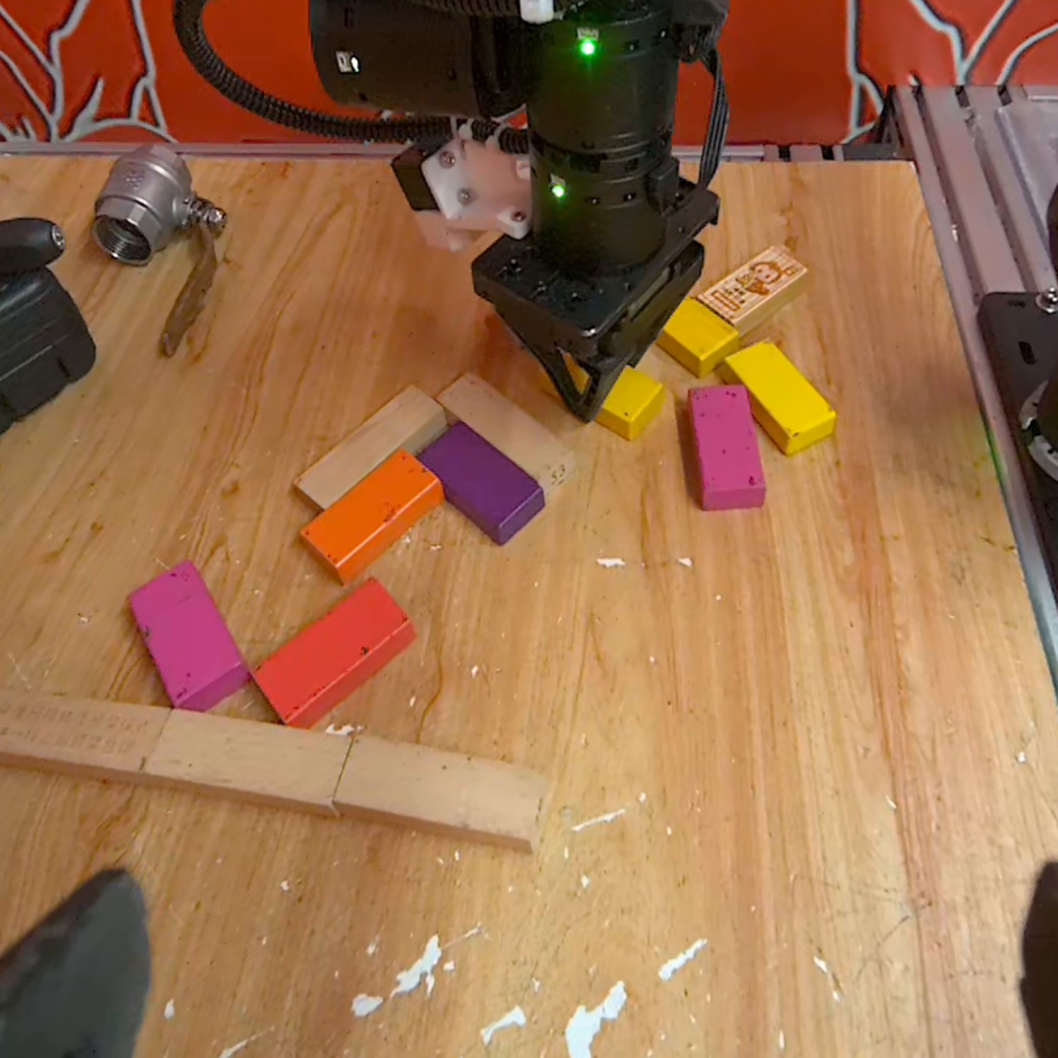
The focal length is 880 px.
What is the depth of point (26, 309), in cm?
44.1
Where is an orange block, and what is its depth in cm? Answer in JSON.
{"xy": [398, 494], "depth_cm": 41.1}
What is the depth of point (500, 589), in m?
0.39
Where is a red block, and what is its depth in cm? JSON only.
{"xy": [345, 648], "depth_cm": 36.3}
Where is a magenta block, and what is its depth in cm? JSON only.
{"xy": [729, 474], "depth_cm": 41.1}
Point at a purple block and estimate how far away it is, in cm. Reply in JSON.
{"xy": [179, 620], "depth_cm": 37.4}
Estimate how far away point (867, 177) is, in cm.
57.5
